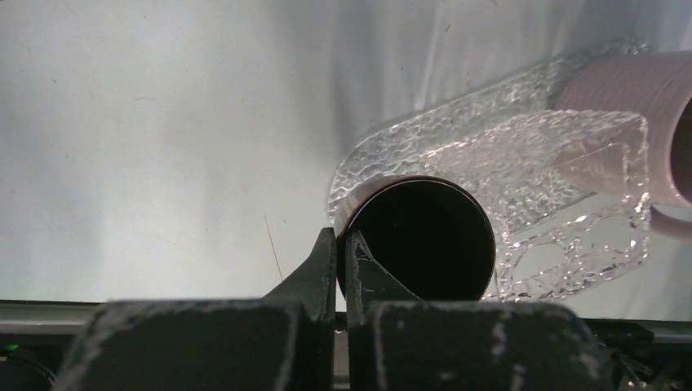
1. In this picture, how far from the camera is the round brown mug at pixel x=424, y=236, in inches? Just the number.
7.1
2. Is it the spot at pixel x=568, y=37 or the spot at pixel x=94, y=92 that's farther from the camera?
spot at pixel x=568, y=37
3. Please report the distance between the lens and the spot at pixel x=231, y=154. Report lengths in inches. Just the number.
9.1
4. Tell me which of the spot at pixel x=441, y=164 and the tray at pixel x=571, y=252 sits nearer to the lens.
tray at pixel x=571, y=252
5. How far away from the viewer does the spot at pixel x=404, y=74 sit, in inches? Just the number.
9.5
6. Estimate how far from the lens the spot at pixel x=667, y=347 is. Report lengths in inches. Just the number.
13.8
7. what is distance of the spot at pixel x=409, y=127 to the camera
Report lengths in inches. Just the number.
9.8
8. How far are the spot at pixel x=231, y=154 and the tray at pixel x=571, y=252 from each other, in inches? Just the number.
8.6
